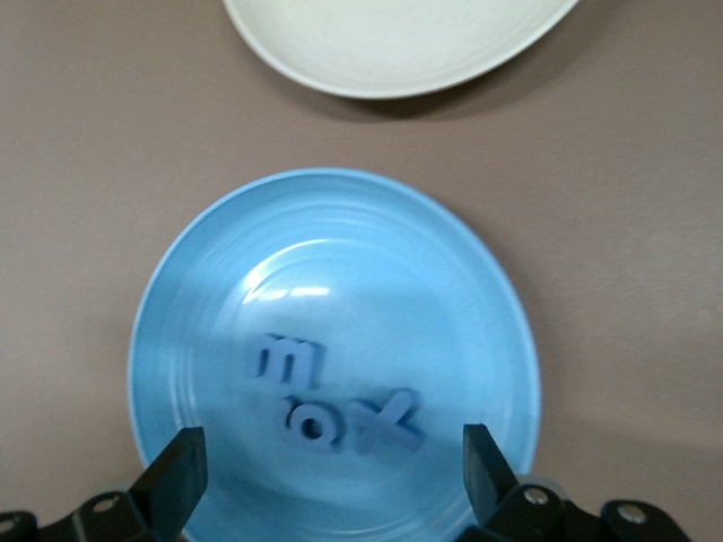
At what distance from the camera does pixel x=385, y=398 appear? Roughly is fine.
22 centimetres.
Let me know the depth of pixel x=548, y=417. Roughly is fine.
That's 20 centimetres.
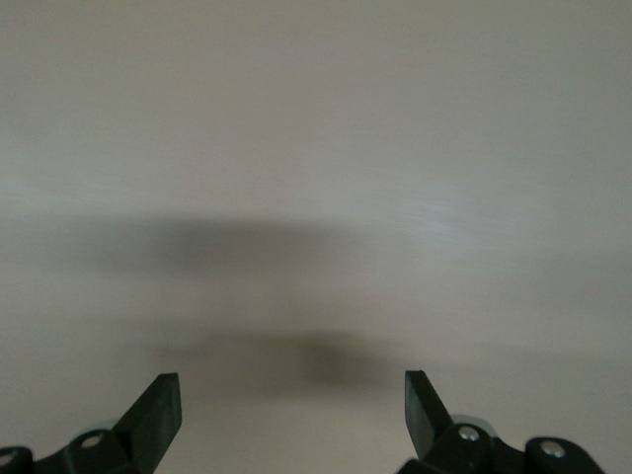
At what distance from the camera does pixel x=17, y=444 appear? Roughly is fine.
22 centimetres.
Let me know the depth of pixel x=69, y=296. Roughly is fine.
That's 22 centimetres.
